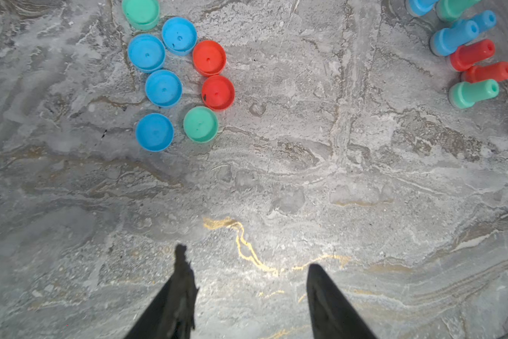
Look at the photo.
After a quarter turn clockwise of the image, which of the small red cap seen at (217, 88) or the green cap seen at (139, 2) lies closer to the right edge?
the green cap

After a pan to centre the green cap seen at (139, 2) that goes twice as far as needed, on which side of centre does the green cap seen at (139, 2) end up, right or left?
right

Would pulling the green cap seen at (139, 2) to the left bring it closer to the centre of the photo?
no

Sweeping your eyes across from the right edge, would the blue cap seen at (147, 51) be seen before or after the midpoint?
after

